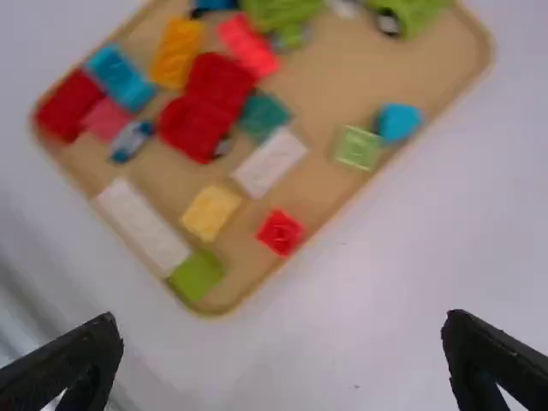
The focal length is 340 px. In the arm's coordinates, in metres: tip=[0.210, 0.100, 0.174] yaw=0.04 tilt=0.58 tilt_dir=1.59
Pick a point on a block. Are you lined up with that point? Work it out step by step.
Block: pixel (216, 203)
Where the gripper would land: (280, 276)
Error right in the image ≈ -0.054 m
Error up in the image ≈ 0.064 m
Image right, in the arm's axes = (cos(yaw), sin(yaw)) = (cos(0.04), sin(0.04)) = (0.999, 0.040)
Image up, in the arm's axes = (-sin(yaw), cos(yaw)) = (-0.040, 0.999)
Move = error right × image right + error up × image up = -0.054 × (0.999, 0.040) + 0.064 × (-0.040, 0.999) = (-0.057, 0.062) m
Target = tip + move = (0.210, 0.100) + (-0.057, 0.062) = (0.153, 0.162) m
Length of the move = √((-0.057)² + 0.062²) = 0.084 m
Lined up (within 0.02 m)? 0.084 ≥ 0.02, so no
